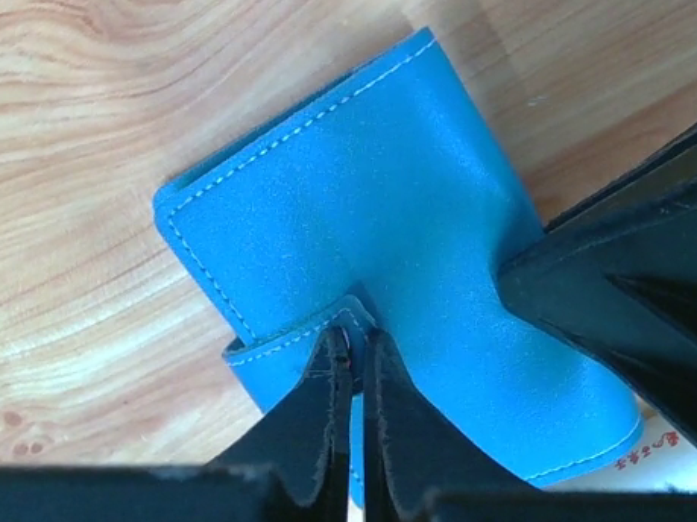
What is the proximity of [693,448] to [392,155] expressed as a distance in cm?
10.3

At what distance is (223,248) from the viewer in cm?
14.6

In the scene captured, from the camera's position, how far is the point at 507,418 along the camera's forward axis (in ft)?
0.50

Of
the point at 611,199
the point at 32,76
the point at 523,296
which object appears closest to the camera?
the point at 611,199

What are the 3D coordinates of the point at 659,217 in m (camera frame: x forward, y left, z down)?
(0.089, -0.043, -0.006)

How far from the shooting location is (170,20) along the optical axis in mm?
150

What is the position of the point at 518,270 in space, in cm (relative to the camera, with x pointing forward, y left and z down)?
(13.2, -3.4, 0.2)

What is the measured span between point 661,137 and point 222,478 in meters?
0.14

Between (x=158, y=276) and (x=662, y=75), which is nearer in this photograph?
(x=662, y=75)

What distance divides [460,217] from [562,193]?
2.9cm

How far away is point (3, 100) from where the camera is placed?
6.39 inches

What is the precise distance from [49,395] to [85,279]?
1.58 inches

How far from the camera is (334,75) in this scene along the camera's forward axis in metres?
0.15

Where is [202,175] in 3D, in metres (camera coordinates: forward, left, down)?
(0.143, 0.032, -0.019)

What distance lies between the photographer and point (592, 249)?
4.27 inches

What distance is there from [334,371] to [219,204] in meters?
0.05

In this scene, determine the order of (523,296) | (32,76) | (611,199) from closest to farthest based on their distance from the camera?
(611,199) → (523,296) → (32,76)

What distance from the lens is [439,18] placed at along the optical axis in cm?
14.2

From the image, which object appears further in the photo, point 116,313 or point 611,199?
point 116,313

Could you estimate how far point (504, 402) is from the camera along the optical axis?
0.496ft

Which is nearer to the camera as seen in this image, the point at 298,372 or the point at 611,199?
the point at 611,199

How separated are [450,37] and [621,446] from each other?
102 mm

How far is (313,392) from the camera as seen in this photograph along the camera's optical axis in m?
0.10
